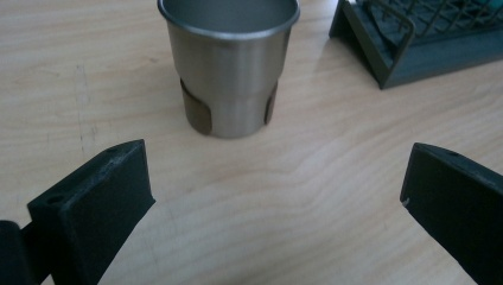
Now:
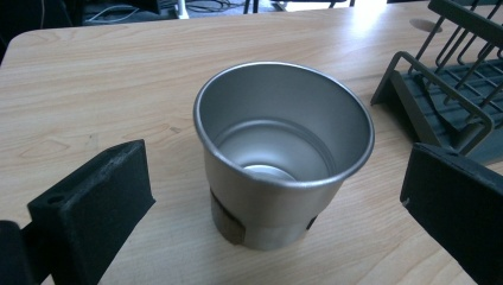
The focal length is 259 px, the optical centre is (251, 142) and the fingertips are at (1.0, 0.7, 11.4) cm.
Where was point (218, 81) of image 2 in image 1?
out of view
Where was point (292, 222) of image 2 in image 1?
[247, 94]
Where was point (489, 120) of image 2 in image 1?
[411, 24]
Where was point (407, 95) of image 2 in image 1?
[356, 20]
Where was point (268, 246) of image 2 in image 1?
[233, 132]
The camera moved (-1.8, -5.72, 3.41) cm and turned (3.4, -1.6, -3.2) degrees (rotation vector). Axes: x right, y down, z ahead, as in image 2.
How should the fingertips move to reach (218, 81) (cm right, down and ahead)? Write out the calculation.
Match in image 1: out of view, so can't triangulate
Estimated depth: about 12.5 cm
Right of the camera = (x - centre x) * depth / focal length = (218 - 251) * 12.5 / 259 = -1.6 cm
Down from the camera = (y - centre y) * depth / focal length = (81 - 142) * 12.5 / 259 = -2.9 cm
Offset = (right, down, depth) - fingertips = (-1.6, -2.9, 12.5) - (1.0, 0.7, 11.4) = (-2.6, -3.6, 1.1) cm
Between the fingers? no
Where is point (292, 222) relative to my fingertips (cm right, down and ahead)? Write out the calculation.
Match in image 1: (247, 94)
Lens distortion: small
Corrected for the turn = (247, 94) rotated by (-3.4, 1.6, 3.2) degrees = (256, 110)
Shift in y = 110 - 222 = -112 px
Pixels from centre = 110 - 142 = -32 px
Depth = (focal length * move down - pixels from centre * move ahead) / shift = (259 * (-5.72) - (-32) * 3.41) / (-112) = (-1481.48 - (-109.12)) / (-112) = -1372.36 / (-112) = 12.3 cm
Right of the camera = (x - centre x) * depth / focal length = (292 - 251) * 12.3 / 259 = 1.9 cm
Down from the camera = (y - centre y) * depth / focal length = (222 - 142) * 12.3 / 259 = 3.8 cm
Offset = (right, down, depth) - fingertips = (1.9, 3.8, 12.3) - (1.0, 0.7, 11.4) = (0.9, 3.1, 0.9) cm
Between the fingers? no
